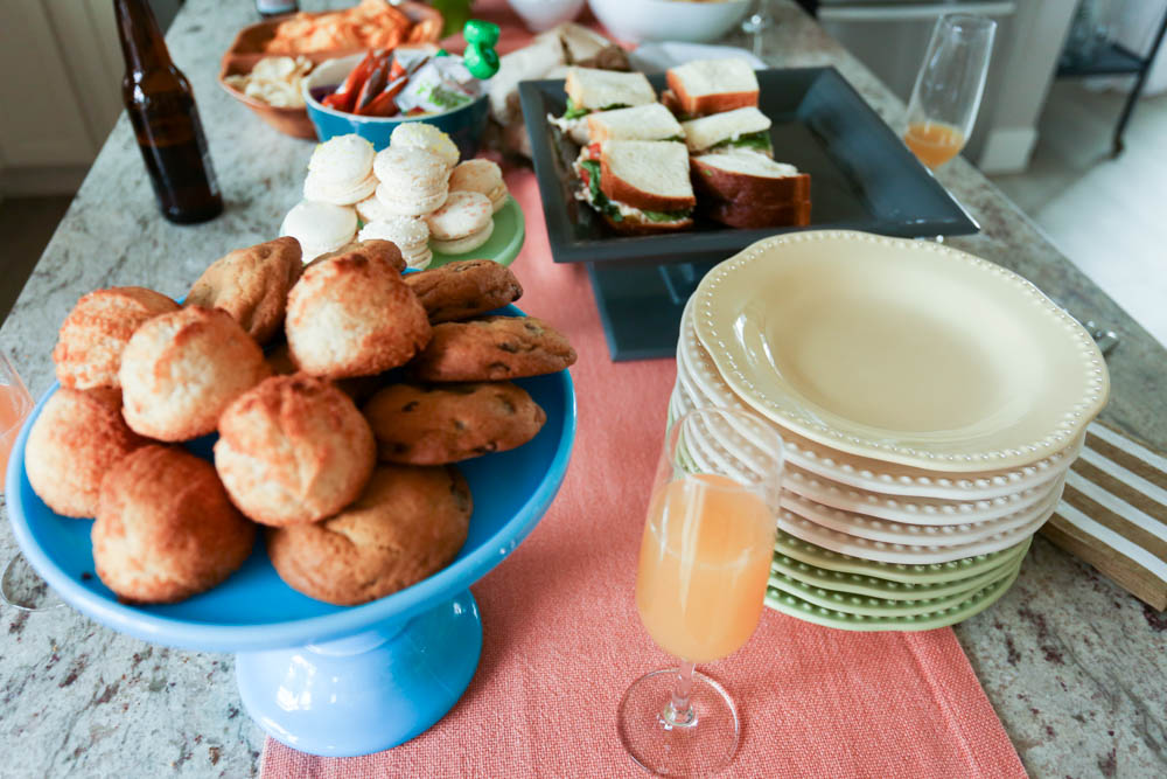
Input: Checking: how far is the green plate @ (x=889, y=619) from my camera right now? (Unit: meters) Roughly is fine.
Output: 0.56 m
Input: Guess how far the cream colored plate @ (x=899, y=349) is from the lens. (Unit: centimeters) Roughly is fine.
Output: 63 cm
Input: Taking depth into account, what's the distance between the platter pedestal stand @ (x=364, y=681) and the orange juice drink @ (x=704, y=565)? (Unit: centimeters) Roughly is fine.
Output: 19 cm
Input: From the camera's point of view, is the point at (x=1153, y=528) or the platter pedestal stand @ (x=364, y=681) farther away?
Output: the point at (x=1153, y=528)
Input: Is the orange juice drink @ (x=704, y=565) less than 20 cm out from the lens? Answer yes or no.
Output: no
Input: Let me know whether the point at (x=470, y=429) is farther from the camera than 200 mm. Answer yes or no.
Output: yes
